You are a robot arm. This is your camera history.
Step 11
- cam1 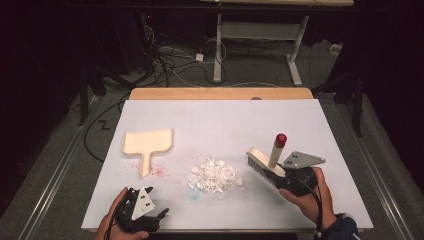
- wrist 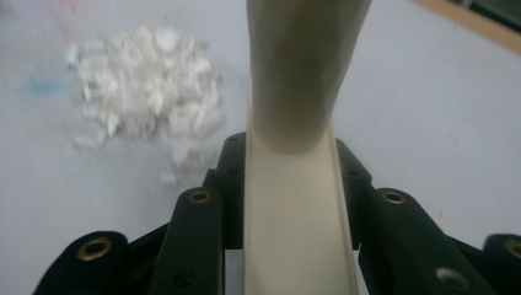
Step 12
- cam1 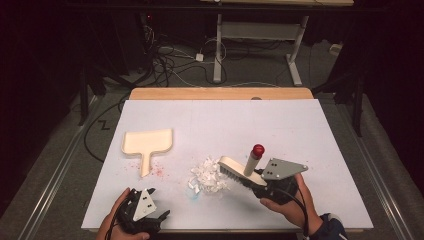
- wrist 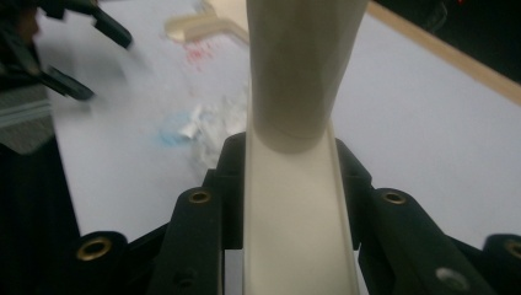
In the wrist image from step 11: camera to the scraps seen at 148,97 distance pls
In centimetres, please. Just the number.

22.5

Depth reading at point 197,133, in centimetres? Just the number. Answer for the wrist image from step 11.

21.3

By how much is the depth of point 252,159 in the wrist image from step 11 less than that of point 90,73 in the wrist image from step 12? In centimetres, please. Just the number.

21.5

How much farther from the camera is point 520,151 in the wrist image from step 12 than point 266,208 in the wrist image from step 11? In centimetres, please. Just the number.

21.7

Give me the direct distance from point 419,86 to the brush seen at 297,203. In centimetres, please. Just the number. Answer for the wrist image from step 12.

35.3

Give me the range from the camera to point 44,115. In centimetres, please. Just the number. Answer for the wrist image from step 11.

20.8

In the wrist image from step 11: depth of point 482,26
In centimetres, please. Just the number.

37.4

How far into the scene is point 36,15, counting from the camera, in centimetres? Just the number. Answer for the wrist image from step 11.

26.8

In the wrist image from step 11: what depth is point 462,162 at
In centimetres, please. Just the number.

22.6

